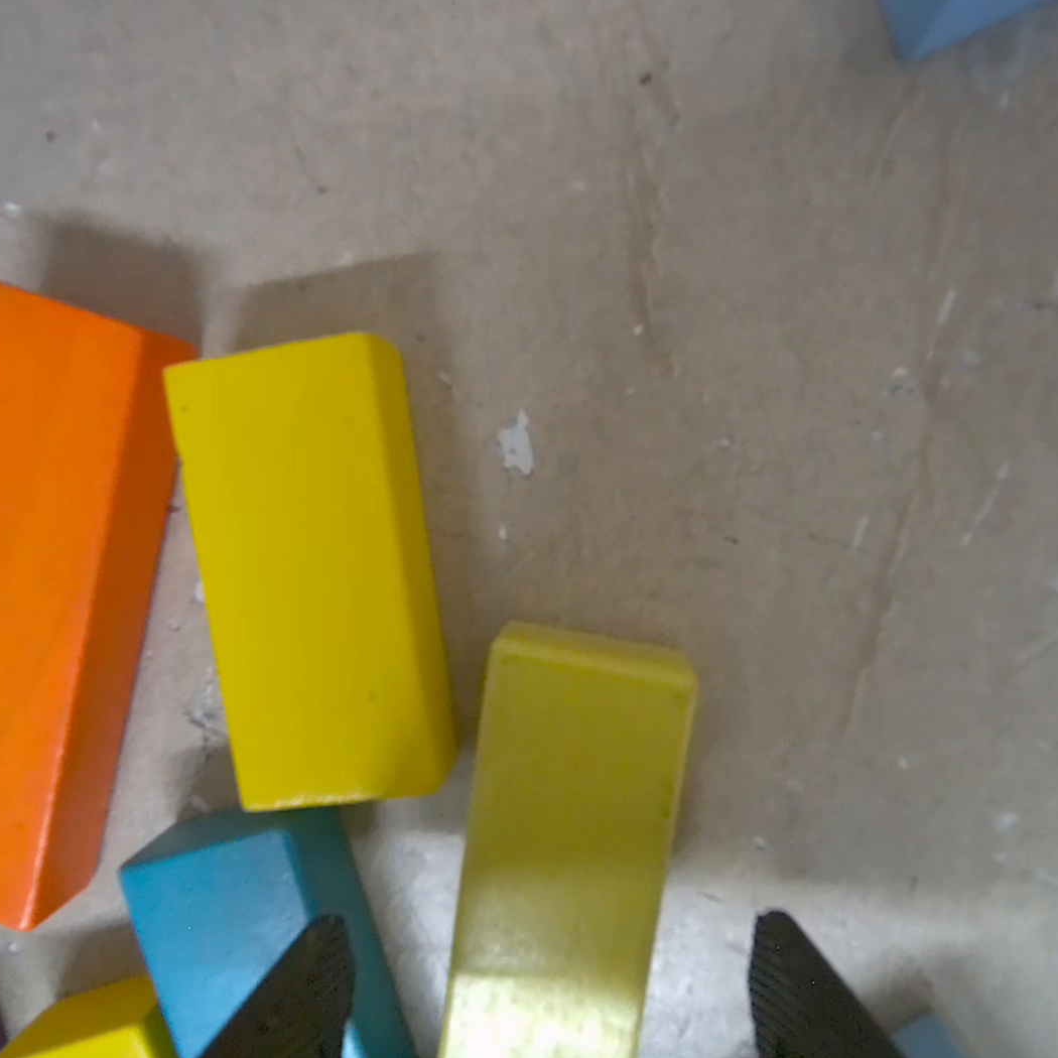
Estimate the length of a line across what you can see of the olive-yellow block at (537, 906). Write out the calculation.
Real span ≈ 2.9 cm
Opposite edges: (459, 896), (657, 922)
Span in the image = √((657 - 459)² + (922 - 896)²) = 200 px
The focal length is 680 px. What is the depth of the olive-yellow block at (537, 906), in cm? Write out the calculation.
Distance from the camera = focal length · real span / span in the image = 680 · 2.9 / 200 = 9.9 cm
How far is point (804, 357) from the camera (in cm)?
9.8
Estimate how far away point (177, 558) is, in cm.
11.1
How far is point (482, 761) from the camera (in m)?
0.096
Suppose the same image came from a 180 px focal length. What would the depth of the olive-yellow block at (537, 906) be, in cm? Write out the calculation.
Distance from the camera = focal length · real span / span in the image = 180 · 2.9 / 200 = 2.6 cm
